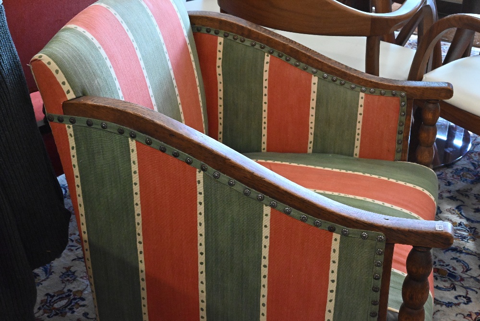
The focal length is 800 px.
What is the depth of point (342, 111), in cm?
162.8
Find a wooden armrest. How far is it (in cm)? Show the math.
Pixel: (256, 171)
Edges: (66, 102), (446, 246)
Apparent size = sqrt((446 - 66)^2 + (246 - 102)^2) = 406 px
Real size ≈ 64.0 cm
Depth = focal length * real size / apparent size = 800 * 64.0 / 406 = 126.1 cm
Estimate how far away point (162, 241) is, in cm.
134.4
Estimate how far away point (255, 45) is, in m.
1.632
